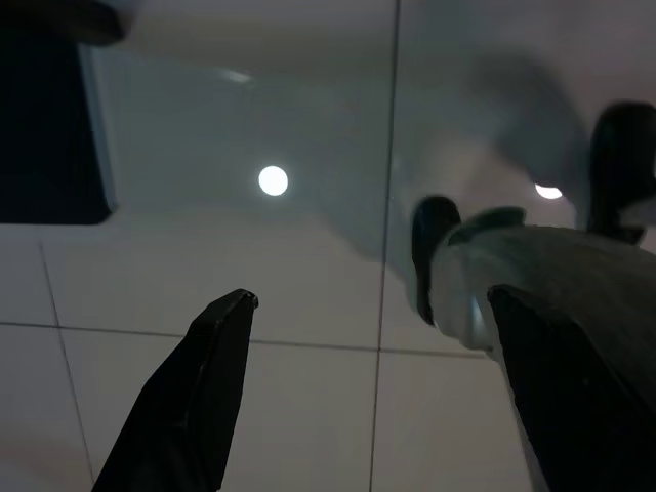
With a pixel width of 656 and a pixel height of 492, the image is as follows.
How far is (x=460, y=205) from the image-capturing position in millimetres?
608

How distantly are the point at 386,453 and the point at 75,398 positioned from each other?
0.598 m

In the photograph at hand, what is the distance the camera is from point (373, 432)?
0.745 meters

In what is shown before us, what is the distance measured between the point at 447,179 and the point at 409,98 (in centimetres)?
12.6

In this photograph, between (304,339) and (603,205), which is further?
(304,339)

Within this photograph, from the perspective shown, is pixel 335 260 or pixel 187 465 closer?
pixel 187 465

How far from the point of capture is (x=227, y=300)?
0.330 feet

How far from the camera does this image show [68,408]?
0.795m

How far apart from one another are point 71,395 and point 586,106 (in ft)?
3.253

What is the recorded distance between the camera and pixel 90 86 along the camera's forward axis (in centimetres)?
58.7

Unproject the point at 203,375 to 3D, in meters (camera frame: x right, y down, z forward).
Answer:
(-0.024, 0.024, 0.075)

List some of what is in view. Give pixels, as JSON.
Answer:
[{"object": "floor tiles", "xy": [309, 401]}]

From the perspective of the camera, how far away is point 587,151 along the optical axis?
0.571 meters

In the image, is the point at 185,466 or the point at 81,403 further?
the point at 81,403

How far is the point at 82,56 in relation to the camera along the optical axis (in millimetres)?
576

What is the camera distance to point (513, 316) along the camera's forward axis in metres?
0.101

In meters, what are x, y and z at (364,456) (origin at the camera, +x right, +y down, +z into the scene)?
(0.057, 0.394, 0.765)
